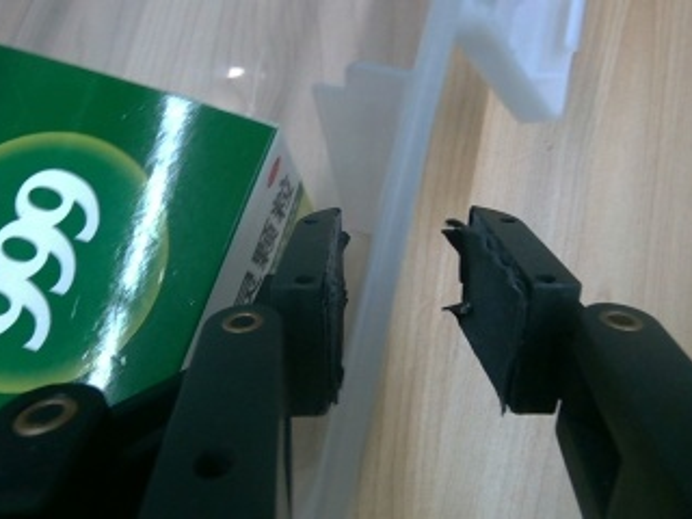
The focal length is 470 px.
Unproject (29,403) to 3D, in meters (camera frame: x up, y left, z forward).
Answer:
(-0.019, 0.041, 0.063)

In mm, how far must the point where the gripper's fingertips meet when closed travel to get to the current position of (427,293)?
62

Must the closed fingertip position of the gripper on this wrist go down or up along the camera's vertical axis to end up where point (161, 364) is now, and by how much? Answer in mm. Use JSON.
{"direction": "down", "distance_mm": 19}

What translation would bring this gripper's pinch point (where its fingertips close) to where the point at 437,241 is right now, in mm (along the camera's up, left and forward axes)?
(9, -18, 64)

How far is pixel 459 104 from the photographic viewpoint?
186 millimetres

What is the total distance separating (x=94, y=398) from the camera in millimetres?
64

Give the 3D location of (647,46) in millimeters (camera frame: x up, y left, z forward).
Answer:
(89, -125, 186)

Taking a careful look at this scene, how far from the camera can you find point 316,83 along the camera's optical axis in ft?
0.633

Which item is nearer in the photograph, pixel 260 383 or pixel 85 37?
pixel 260 383

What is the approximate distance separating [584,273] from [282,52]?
15.0 centimetres

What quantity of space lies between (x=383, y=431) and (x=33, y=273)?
0.114m

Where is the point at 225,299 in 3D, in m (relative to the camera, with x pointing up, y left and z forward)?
(-0.009, 0.026, 0.104)

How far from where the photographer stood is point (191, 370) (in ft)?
0.219

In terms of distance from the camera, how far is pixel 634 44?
187 mm

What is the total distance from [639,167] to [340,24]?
0.441 feet

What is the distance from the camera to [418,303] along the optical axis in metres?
0.170

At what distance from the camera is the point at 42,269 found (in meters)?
0.099

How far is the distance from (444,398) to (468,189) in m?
0.078

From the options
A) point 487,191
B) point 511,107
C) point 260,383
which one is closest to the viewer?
point 260,383

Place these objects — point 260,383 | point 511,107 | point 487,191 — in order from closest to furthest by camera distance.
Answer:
point 260,383, point 511,107, point 487,191

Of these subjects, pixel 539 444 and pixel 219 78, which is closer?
pixel 539 444

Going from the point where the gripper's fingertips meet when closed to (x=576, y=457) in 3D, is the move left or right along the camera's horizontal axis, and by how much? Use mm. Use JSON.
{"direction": "right", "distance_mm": 19}

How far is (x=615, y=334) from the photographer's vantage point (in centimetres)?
6.9

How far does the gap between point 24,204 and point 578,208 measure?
0.563 feet

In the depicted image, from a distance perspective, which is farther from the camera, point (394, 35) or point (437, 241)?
point (394, 35)

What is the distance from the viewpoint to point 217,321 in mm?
77

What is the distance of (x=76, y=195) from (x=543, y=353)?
0.322 feet
